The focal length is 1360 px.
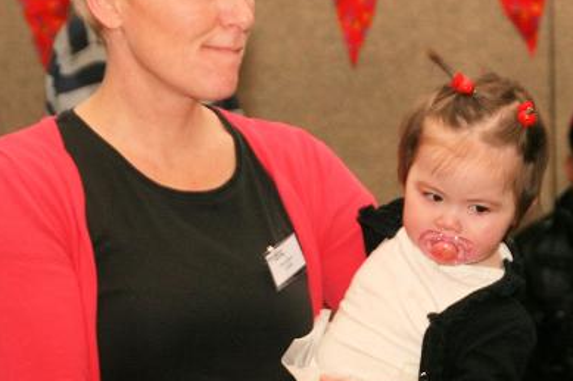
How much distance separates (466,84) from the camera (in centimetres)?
194

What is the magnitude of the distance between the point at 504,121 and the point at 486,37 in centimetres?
321

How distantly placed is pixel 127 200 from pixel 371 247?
0.46m

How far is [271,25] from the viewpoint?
5.35 m

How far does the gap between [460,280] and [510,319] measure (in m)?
0.11

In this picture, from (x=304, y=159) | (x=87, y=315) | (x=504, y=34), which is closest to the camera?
(x=87, y=315)

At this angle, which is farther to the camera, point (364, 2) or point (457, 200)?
point (364, 2)

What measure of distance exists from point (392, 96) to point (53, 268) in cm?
376

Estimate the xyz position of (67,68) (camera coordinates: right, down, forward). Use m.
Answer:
(-0.54, -0.30, 3.42)

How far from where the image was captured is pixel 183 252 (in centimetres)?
162

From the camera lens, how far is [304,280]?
176cm

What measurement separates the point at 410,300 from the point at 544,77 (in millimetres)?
3263

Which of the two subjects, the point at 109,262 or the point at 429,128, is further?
the point at 429,128

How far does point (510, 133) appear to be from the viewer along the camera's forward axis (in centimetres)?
187

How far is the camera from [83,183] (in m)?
1.60

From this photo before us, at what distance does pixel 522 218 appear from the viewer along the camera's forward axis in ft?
6.32

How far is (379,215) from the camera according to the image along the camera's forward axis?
1.92 m

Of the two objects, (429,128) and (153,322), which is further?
(429,128)

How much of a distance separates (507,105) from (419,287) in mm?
296

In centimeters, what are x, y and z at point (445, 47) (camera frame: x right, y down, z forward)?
(60, -54, 509)

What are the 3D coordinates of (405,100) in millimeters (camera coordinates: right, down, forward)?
(454, -342, 5166)

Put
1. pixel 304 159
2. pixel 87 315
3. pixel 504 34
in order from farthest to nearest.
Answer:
1. pixel 504 34
2. pixel 304 159
3. pixel 87 315

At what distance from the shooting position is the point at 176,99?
1.69m
